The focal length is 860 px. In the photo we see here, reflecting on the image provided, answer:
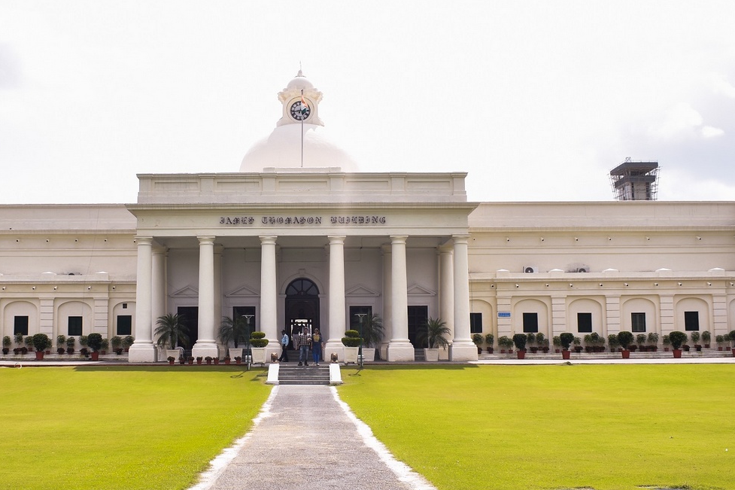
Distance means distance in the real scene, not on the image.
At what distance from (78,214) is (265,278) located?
17.4 metres

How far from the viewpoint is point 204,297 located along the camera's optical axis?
47.3 metres

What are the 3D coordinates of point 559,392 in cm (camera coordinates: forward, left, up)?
(3317, -711, -550)

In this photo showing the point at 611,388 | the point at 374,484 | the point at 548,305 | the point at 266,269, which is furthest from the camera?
the point at 548,305

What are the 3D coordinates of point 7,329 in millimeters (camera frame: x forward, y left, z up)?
(53509, 23049, -5421)

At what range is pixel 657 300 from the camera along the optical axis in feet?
185

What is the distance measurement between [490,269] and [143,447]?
137ft

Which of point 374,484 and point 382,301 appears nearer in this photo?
point 374,484

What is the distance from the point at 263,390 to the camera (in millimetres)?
33859

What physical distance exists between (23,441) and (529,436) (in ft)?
37.4

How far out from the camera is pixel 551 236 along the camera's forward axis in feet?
192

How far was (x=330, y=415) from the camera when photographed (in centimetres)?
2527

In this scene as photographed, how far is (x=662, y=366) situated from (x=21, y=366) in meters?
31.5

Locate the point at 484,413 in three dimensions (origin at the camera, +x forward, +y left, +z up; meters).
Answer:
(25.54, -3.36, -4.88)

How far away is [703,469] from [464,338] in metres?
32.9

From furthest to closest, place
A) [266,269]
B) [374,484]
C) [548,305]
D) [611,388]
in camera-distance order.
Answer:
[548,305], [266,269], [611,388], [374,484]

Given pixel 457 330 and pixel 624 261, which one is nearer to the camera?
pixel 457 330

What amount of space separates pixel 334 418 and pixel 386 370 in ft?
57.9

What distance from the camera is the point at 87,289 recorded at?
5378cm

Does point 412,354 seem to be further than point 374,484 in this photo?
Yes

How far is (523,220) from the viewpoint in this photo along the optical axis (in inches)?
2304

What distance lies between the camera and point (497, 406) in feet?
91.4

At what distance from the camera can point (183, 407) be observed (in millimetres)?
27319
